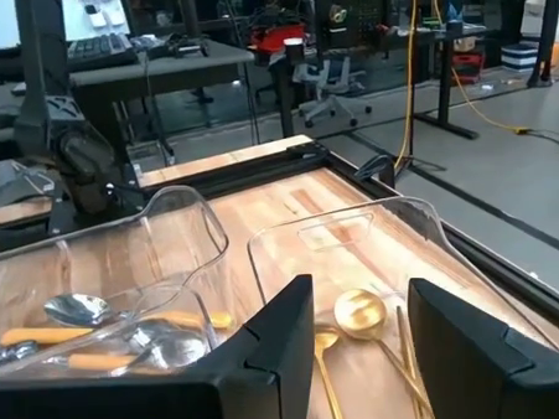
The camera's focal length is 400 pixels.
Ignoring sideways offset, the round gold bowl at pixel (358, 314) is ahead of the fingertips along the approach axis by 8.7 inches.
